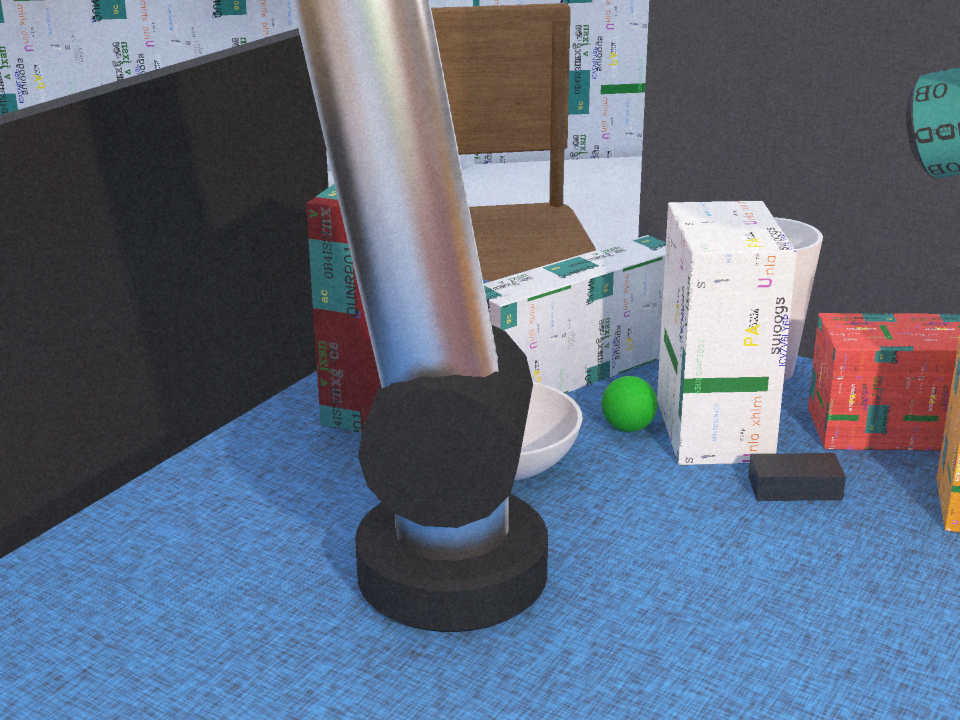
Operator: Distance from camera: which is greater, the spot at <793, 236> or the block located at <796, 477>? Reply in plain English.
Robot: In this photo, of the spot at <793, 236> and the block located at <796, 477>, the more distant one is the spot at <793, 236>.
Operator: Could you estimate how far the box located at <724, 330> is from the camera? Reply in plain English.
Robot: The box located at <724, 330> lies at roughly 89.5 cm from the camera.
Operator: How far is the spot at <464, 289> from where the picture was taken? Reply in plain English.
Robot: From where the picture was taken, the spot at <464, 289> is about 71.7 cm away.
